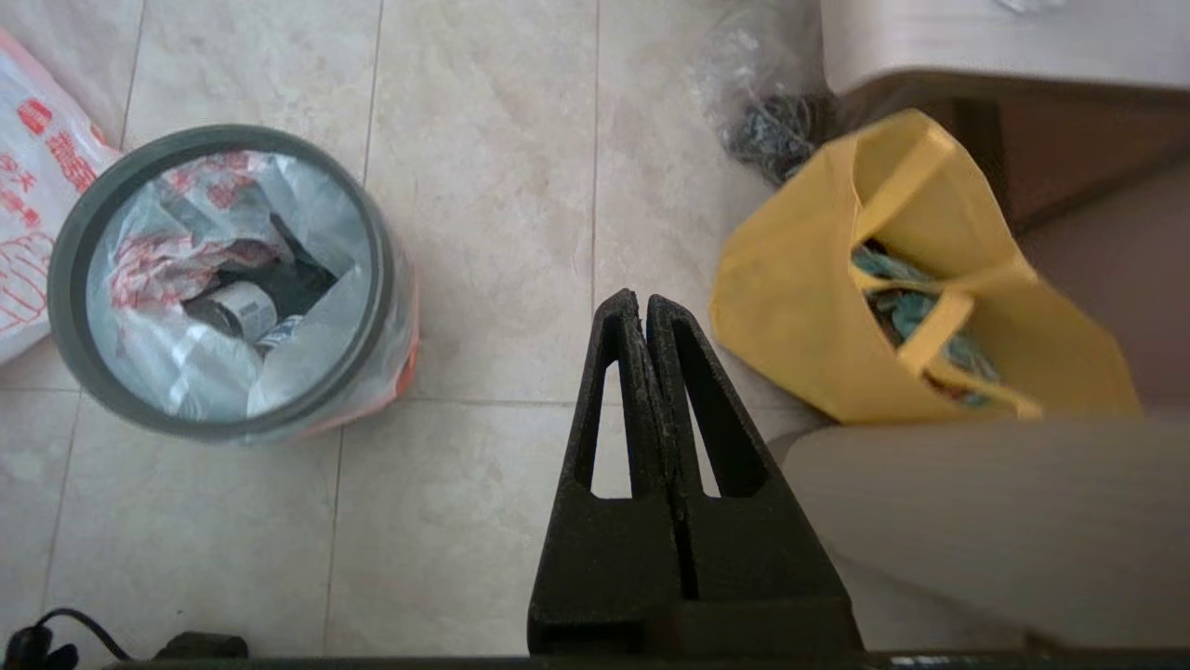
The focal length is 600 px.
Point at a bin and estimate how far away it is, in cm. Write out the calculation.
Pixel: (84, 233)
Opposite edges: (210, 125), (249, 442)
Apparent size = sqrt((249 - 210)^2 + (442 - 125)^2) = 319 px
Real size ≈ 26.2 cm
Depth = focal length * real size / apparent size = 600 * 26.2 / 319 = 49.3 cm
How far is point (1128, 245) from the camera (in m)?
0.647
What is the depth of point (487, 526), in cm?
73.1
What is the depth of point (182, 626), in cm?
67.5
